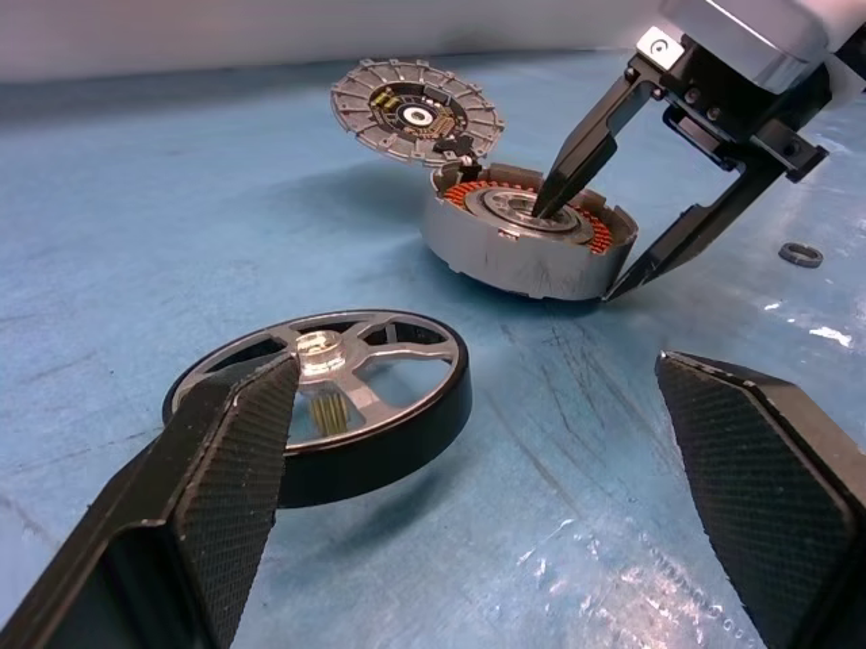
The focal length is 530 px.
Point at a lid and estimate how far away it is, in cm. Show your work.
Pixel: (410, 111)
Opposite edges: (343, 80), (492, 146)
Apparent size = sqrt((492 - 343)**2 + (146 - 80)**2) = 163 px
Real size ~ 8.7 cm
Distance from the camera = focal length * real size / apparent size = 530 * 8.7 / 163 = 28.3 cm
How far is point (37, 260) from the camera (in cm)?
23.7
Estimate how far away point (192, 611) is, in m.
0.06
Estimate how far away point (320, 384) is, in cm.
15.6
